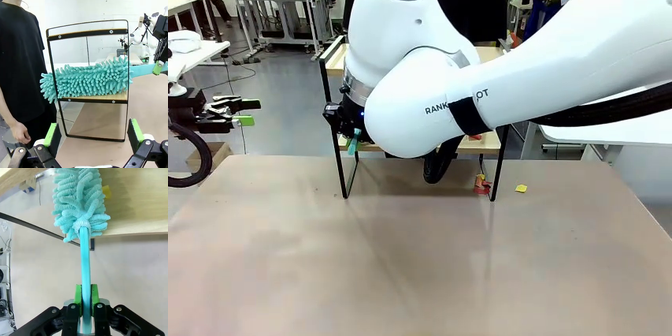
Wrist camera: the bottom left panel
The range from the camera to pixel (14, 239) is 58 cm.
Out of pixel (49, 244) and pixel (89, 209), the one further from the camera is pixel (49, 244).
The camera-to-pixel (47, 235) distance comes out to 48 cm.
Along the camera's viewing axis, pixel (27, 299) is 51 cm out.
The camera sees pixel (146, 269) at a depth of 31 cm.
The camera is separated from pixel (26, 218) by 56 cm.
